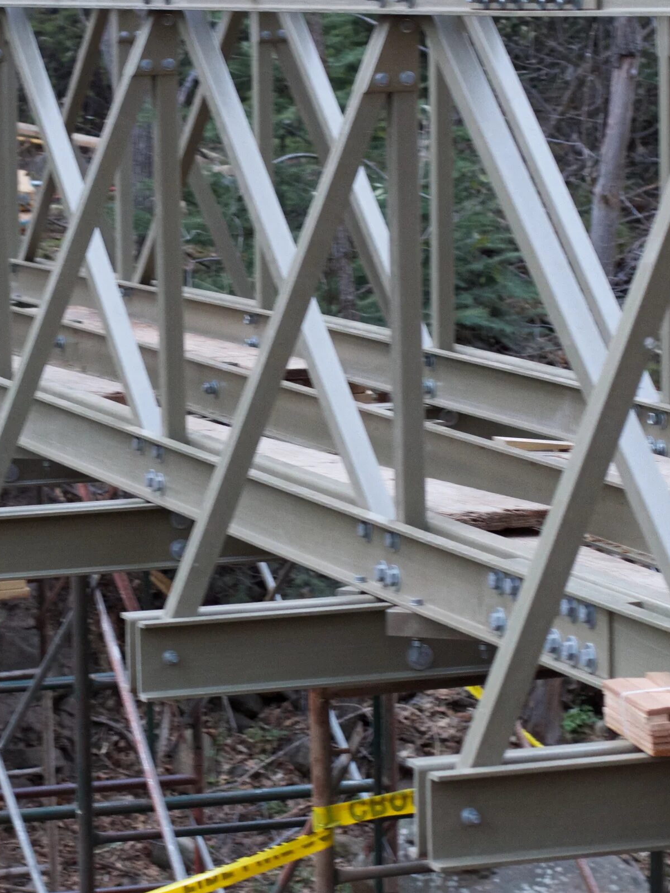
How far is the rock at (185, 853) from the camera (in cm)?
1439.1
